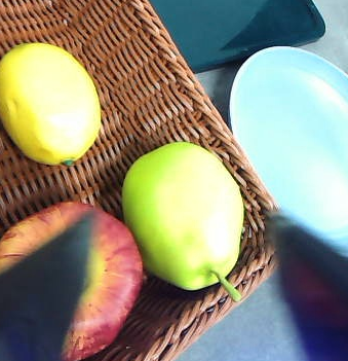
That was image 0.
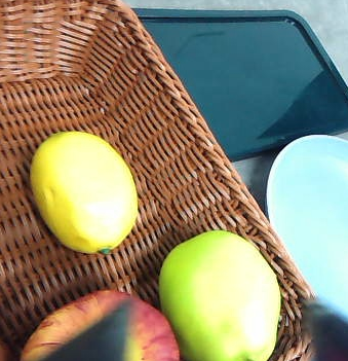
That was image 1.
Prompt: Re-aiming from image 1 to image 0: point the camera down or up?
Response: Down.

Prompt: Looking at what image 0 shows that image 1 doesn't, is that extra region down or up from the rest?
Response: Down.

